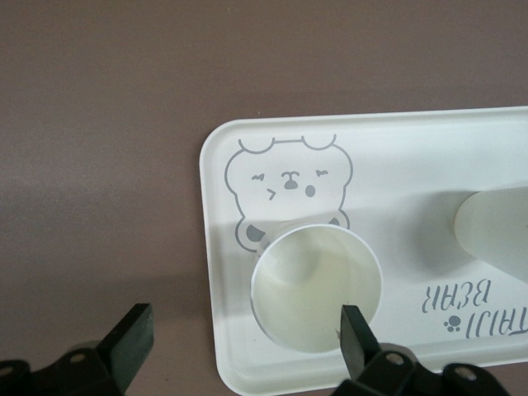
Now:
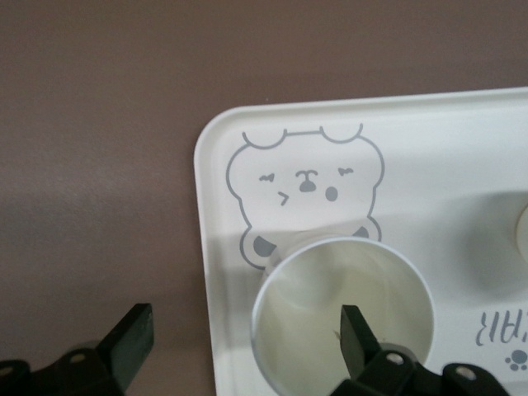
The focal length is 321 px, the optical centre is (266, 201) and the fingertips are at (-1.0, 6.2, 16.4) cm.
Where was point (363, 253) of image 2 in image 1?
[334, 238]
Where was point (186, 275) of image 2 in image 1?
[190, 257]
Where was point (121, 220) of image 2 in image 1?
[136, 211]
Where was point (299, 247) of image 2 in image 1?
[284, 233]
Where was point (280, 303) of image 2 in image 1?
[268, 279]
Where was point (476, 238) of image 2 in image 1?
[423, 227]
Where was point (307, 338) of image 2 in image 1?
[289, 306]
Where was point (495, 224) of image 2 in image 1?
[438, 216]
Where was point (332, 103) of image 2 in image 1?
[311, 118]
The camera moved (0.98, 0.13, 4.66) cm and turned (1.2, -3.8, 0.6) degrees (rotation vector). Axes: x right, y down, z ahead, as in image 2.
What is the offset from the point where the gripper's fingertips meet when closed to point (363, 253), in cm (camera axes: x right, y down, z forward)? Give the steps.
Match in image 1: (334, 238)
Lens distortion: small
With the camera's turn undone = (334, 238) rotated by (-1.2, 3.8, -0.6) degrees = (357, 245)
Disparity in y = 245 − 253 = -8 px, too small to triangulate
Depth ≈ 19.8 cm
Right of the camera = (x − centre x) × depth ÷ focal length = (363 − 266) × 19.8 ÷ 321 = 6.0 cm
Down from the camera = (y − centre y) × depth ÷ focal length = (253 − 201) × 19.8 ÷ 321 = 3.2 cm
From the fingertips = (right, down, depth) − fingertips = (6.0, 3.2, 19.8) − (-1.0, 6.2, 16.4) = (7.0, -3.0, 3.4) cm
Is that point where the fingertips would close? no
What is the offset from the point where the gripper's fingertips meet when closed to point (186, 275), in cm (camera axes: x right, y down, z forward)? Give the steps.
Match in image 1: (190, 257)
Lens distortion: small
With the camera's turn undone = (190, 257) rotated by (-1.2, 3.8, -0.6) degrees = (213, 264)
Disparity in x = 213 − 186 = 27 px
Pixels from centre = 213 − 266 = -53 px
Depth = (focal length × move right − pixels from centre × move ahead) ÷ disparity = (321 × 0.98 − (-53) × 4.66) ÷ 27 = (314.58 − (-246.98)) ÷ 27 = 561.56 ÷ 27 = 20.8 cm
Right of the camera = (x − centre x) × depth ÷ focal length = (186 − 266) × 20.8 ÷ 321 = -5.2 cm
Down from the camera = (y − centre y) × depth ÷ focal length = (275 − 201) × 20.8 ÷ 321 = 4.8 cm
From the fingertips = (right, down, depth) − fingertips = (-5.2, 4.8, 20.8) − (-1.0, 6.2, 16.4) = (-4.2, -1.4, 4.4) cm
Is that point where the fingertips would close? no
